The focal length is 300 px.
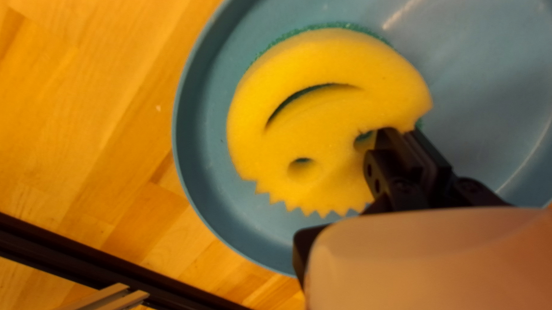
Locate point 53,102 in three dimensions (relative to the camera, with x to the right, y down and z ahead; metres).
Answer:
(-0.130, -0.030, 0.181)

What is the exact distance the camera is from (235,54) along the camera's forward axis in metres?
0.166

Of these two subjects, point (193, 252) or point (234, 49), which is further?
point (193, 252)

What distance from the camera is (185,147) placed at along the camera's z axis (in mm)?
180

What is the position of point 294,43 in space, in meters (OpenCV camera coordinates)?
(0.009, -0.046, 0.127)

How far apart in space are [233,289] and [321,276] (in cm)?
25.2

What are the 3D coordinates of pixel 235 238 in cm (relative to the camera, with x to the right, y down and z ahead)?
(-2.7, 6.3, 22.4)

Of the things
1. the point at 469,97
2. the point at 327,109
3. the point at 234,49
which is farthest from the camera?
the point at 469,97

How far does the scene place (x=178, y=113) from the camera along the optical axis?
16.1cm

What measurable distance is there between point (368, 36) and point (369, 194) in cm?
8.5

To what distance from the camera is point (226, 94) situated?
178 millimetres

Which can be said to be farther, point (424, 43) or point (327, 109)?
point (424, 43)

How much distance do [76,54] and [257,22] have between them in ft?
0.330

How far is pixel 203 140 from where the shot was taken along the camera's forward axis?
7.60 inches

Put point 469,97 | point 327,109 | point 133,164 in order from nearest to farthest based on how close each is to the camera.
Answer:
point 327,109, point 469,97, point 133,164

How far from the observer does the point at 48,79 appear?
0.173 metres

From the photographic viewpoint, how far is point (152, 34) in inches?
6.37

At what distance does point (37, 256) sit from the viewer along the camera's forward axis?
22.5cm

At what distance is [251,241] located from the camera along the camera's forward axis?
233 millimetres

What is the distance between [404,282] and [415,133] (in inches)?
3.66

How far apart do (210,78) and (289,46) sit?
0.060 m

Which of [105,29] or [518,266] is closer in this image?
[518,266]
